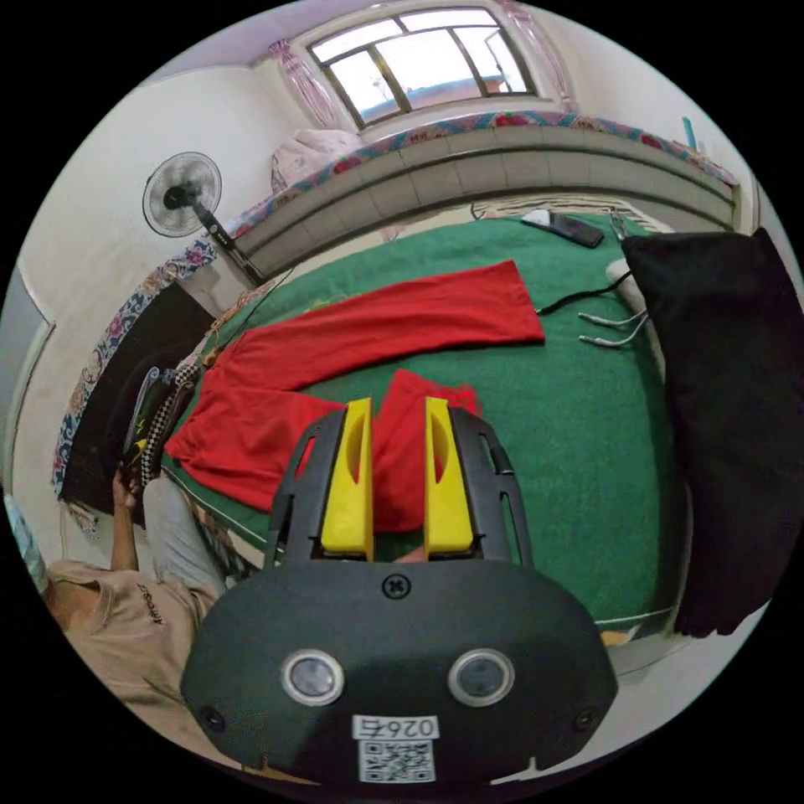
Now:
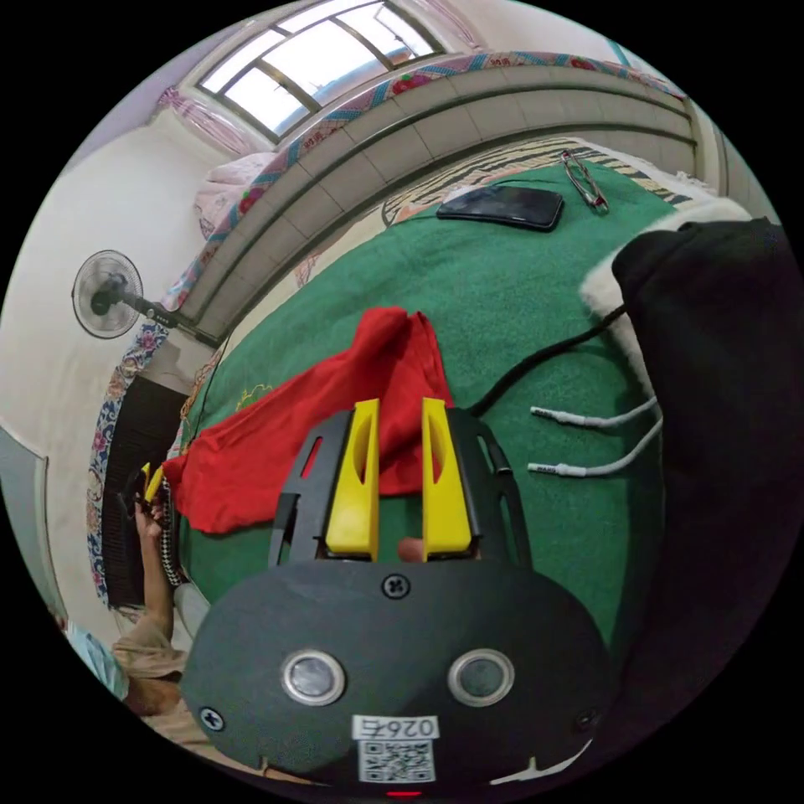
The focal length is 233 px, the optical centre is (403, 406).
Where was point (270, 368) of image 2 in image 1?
[357, 285]
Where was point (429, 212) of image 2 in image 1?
[513, 218]
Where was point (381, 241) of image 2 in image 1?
[475, 225]
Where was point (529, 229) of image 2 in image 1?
[580, 244]
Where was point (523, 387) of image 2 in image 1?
[573, 305]
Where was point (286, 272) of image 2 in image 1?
[352, 237]
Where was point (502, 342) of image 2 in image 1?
[560, 286]
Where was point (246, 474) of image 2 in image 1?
[312, 353]
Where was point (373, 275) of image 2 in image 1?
[470, 242]
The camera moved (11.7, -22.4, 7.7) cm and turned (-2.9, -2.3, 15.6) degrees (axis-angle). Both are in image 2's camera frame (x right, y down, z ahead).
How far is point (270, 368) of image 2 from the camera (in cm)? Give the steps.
In image 1: (357, 285)
Lens distortion: too large to triangulate
Depth ≈ 48.1 cm
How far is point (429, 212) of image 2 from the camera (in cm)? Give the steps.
In image 1: (513, 218)
Lens distortion: too large to triangulate
Depth ≈ 35.2 cm
